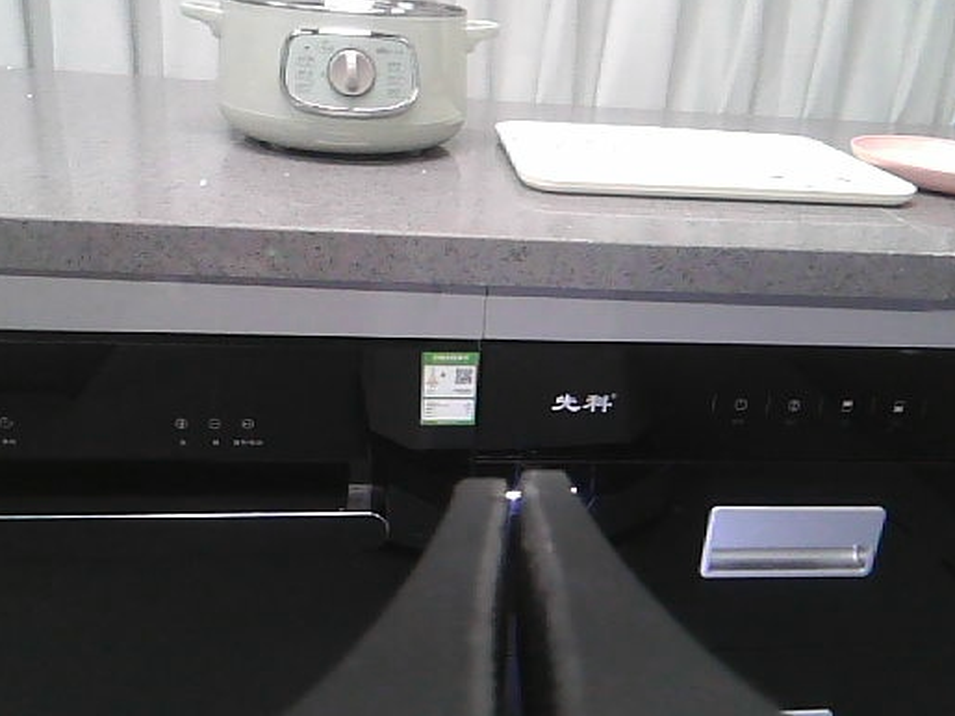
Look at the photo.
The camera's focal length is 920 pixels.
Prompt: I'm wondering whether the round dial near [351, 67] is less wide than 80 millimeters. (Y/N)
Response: Y

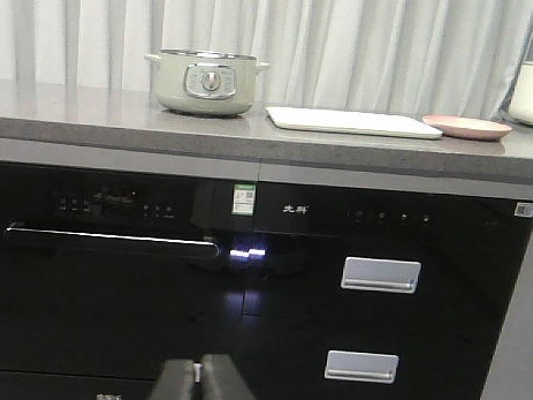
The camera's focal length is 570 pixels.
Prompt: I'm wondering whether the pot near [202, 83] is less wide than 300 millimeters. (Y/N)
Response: Y

